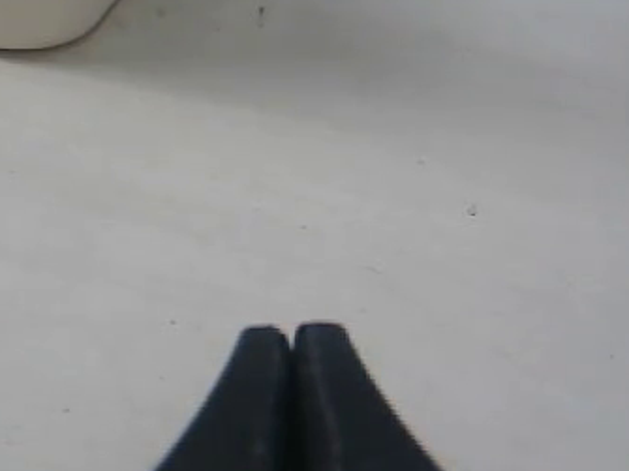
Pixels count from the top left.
Give me the range from the camera to the spot at pixel (382,32). No need to be exact.
=> Approx. 525 mm.
Which is more close to camera, the spot at pixel (344,104) or the spot at pixel (507,443)?
=> The spot at pixel (507,443).
Determine the distance from the spot at pixel (29,269) to the spot at pixel (507,443). No need to be exact.
=> Approx. 182 mm.
how much further is the spot at pixel (490,89) than the spot at pixel (173,364) from the cam
No need to be exact.
=> Approx. 175 mm.
Depth of the spot at pixel (64,458) from the viewer? No need to be exact.
=> Approx. 292 mm.
Is the spot at pixel (29,269) less than 700 mm from the camera?
=> Yes.
Find the distance between the spot at pixel (490,89) and the spot at pixel (173,364). No need to be exact.
=> Approx. 259 mm.
